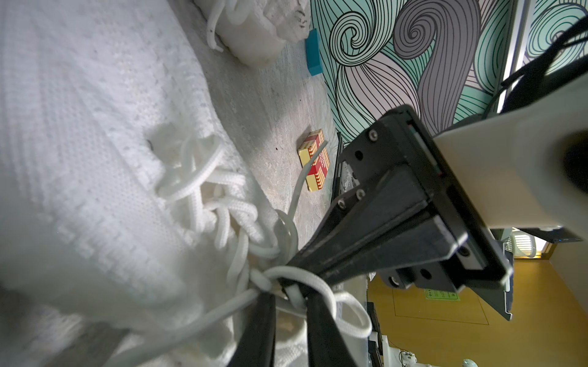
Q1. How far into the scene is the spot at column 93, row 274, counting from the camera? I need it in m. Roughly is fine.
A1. Roughly 0.06 m from the viewpoint.

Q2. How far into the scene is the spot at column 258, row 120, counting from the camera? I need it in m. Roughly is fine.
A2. Roughly 0.21 m from the viewpoint.

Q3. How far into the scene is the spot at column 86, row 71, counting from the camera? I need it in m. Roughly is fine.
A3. Roughly 0.06 m from the viewpoint.

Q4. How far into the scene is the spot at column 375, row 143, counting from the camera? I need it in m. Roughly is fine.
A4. Roughly 0.13 m from the viewpoint.

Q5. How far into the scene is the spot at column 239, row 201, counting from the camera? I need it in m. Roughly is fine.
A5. Roughly 0.09 m from the viewpoint.

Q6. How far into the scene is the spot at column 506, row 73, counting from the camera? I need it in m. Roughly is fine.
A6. Roughly 0.49 m from the viewpoint.

